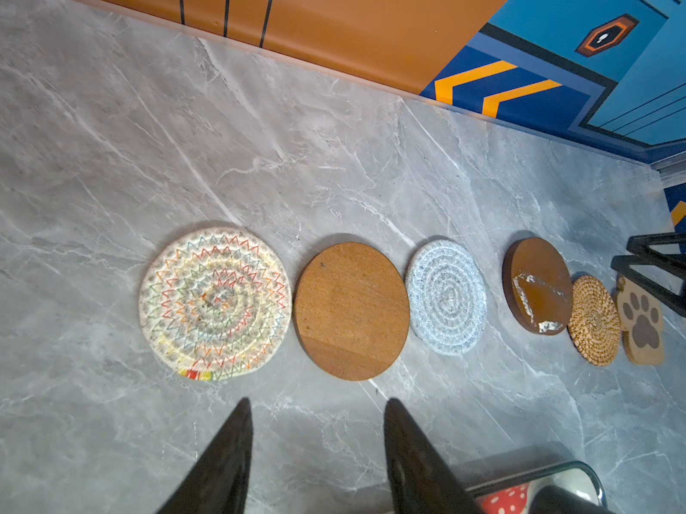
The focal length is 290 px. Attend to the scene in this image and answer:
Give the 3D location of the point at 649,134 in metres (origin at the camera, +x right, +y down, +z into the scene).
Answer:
(0.511, -0.193, 0.525)

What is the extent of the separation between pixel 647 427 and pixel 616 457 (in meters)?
0.084

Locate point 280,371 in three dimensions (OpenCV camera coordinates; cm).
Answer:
(-5.0, 8.4, 22.5)

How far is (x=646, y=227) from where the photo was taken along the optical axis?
52.7cm

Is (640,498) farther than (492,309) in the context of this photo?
Yes

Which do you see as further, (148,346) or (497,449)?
(497,449)

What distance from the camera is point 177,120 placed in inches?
8.68

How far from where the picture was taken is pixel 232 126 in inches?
9.43

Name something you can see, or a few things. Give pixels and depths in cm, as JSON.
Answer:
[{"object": "tray", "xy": [567, 478], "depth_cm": 31.9}]

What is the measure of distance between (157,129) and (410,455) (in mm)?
255

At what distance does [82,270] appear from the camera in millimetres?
178

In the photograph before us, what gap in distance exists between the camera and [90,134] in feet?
0.630

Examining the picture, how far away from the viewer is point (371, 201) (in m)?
0.290

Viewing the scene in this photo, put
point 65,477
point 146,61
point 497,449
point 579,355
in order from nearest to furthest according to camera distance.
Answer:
point 65,477 < point 146,61 < point 497,449 < point 579,355

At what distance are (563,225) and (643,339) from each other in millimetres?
190

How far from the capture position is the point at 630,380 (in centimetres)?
42.6

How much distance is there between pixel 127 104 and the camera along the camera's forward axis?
20.6cm

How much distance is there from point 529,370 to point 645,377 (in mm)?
238
